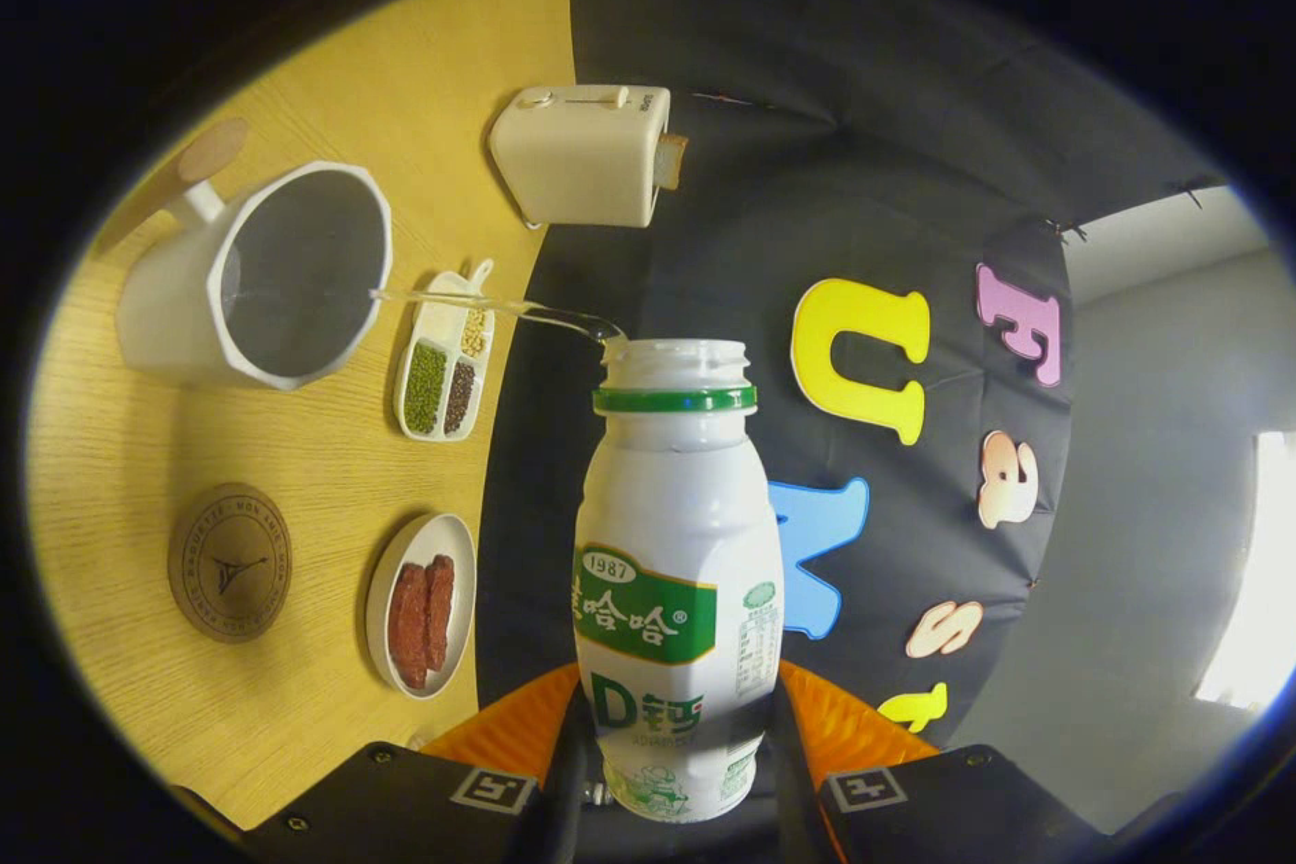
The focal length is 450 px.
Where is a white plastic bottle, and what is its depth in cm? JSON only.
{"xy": [678, 599], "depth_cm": 9.3}
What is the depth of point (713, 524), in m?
0.09
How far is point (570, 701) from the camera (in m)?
0.11
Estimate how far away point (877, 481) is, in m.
0.88
